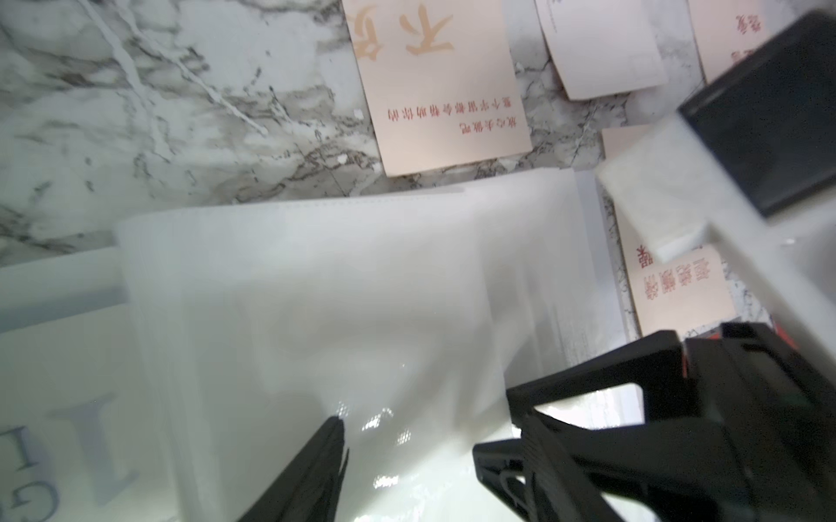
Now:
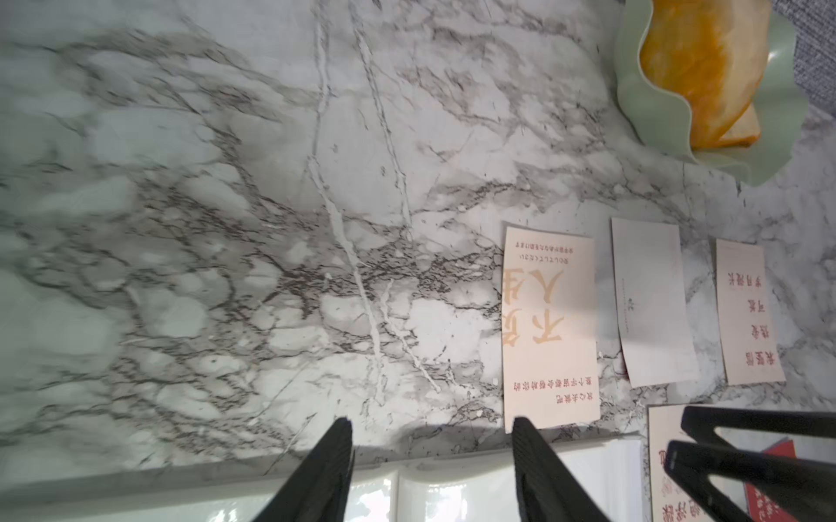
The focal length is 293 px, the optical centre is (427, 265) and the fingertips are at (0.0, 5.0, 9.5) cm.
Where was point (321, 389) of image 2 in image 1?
[47, 145]
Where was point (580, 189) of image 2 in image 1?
out of view
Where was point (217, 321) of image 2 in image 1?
out of view
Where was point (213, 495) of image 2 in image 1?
out of view
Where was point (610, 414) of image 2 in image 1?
[547, 144]
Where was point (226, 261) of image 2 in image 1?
out of view
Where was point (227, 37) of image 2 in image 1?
out of view
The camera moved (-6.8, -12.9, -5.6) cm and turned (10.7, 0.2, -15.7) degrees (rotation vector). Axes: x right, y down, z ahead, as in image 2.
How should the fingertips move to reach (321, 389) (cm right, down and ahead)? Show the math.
Same point in image 1: (47, 145)
Lens distortion: small
Without the rotation = (47, 145) rotated by (-10.7, -0.2, 15.7) degrees = (112, 116)
Parallax in y = 116 - 389 = -273 px
Pixels from centre = 116 - 265 = -149 px
Depth = (focal length · move down - pixels from centre · move ahead) / parallax = (293 · (-12.9) - (-149) · (-5.6)) / (-273) = (-3779.7 - 834.4) / (-273) = -4614.1 / (-273) = 16.9 cm
Right of the camera ≈ -6.2 cm
Down from the camera ≈ 6.7 cm
From the fingertips = (right, down, depth) - fingertips = (-6.2, 6.7, 16.9) - (0.0, 5.0, 9.5) = (-6.2, 1.7, 7.4) cm
Would the fingertips close on that exact spot? no
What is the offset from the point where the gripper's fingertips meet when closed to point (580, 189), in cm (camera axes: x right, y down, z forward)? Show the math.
Same point in image 1: out of view, so can't triangulate
Depth ≈ 26.1 cm
Right of the camera ≈ 13.6 cm
Down from the camera ≈ -6.4 cm
From the fingertips = (right, down, depth) - fingertips = (13.6, -6.4, 26.1) - (0.0, 5.0, 9.5) = (13.6, -11.4, 16.6) cm
Would the fingertips close on that exact spot? no
